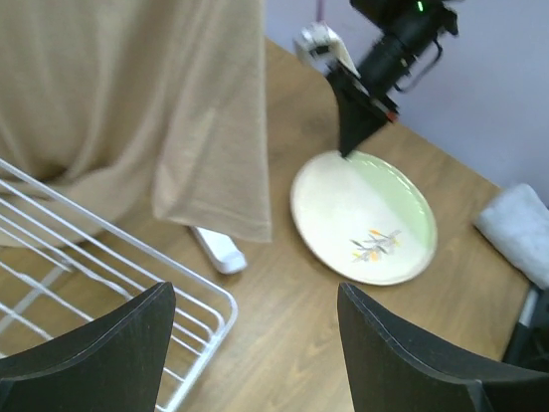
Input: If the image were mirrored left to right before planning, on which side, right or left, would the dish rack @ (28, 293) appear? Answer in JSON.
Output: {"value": "right"}
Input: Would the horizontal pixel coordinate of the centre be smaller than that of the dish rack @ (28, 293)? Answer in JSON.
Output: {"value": "no"}
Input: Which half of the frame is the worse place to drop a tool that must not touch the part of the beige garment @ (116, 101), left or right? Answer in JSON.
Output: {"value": "left"}
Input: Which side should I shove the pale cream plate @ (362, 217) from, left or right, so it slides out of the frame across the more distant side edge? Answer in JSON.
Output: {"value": "right"}
